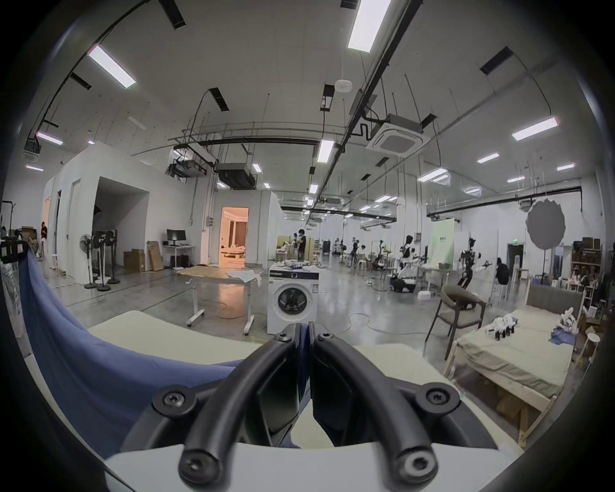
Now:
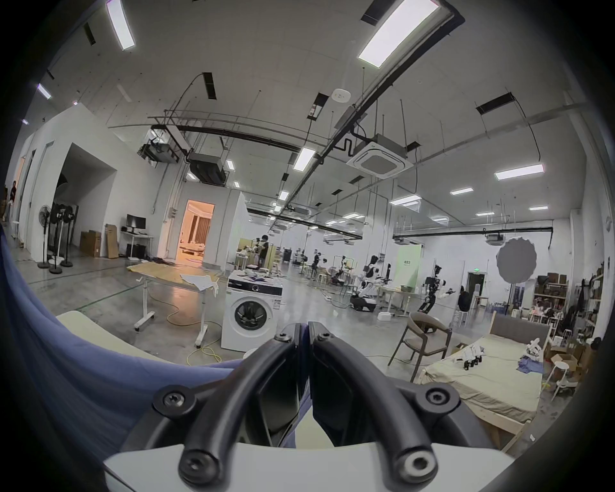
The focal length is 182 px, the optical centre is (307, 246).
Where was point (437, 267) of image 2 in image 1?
[471, 240]
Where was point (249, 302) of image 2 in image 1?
[289, 289]
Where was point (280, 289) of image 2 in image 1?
[317, 274]
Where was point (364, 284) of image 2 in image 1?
[402, 266]
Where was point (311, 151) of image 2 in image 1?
[330, 142]
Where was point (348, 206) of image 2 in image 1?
[379, 190]
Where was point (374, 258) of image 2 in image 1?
[409, 237]
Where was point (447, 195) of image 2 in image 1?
[475, 164]
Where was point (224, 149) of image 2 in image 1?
[247, 154]
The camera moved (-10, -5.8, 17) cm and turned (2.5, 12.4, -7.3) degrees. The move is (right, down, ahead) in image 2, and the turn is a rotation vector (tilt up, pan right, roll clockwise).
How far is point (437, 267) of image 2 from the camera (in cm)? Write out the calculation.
In image 1: (471, 240)
Lens distortion: too large to triangulate
Estimated depth ≈ 347.1 cm
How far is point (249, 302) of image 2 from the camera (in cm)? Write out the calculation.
In image 1: (289, 289)
Lens distortion: small
With the camera's turn undone = (289, 289) rotated by (-2.5, -12.4, 7.3) degrees = (241, 294)
Shift in x = 241 - 249 = -8 px, too small to triangulate
Estimated depth ≈ 181.7 cm
